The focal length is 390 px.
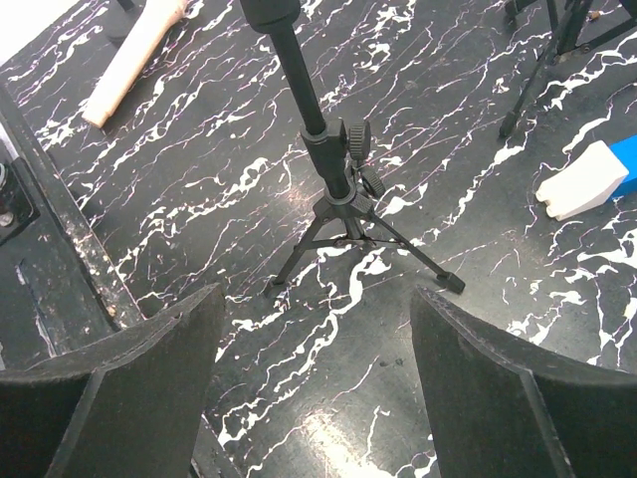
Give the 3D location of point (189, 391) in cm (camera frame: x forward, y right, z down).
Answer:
(11.2, -3.7, 4.3)

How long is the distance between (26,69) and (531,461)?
2.691 feet

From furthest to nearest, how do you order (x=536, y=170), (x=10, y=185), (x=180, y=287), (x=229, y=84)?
(x=10, y=185), (x=229, y=84), (x=180, y=287), (x=536, y=170)

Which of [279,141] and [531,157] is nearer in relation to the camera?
[531,157]

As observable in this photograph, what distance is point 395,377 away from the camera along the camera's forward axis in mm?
308

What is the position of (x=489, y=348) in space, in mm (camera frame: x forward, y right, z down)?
(86, 38, 23)

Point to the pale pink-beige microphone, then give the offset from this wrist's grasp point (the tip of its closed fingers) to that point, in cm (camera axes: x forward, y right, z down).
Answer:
(134,50), offset (37.2, -24.7, -28.0)

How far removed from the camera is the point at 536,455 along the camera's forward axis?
6.5 centimetres

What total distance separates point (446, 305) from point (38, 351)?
458mm

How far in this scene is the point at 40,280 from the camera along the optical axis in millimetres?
451

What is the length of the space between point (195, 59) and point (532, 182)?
441mm

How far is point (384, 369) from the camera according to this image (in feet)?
1.026

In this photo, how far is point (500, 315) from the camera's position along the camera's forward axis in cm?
30.5

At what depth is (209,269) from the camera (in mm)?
392

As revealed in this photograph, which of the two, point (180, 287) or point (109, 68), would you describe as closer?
point (180, 287)

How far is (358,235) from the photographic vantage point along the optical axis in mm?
351

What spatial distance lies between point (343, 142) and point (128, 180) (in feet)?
1.151

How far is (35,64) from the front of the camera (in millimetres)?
623
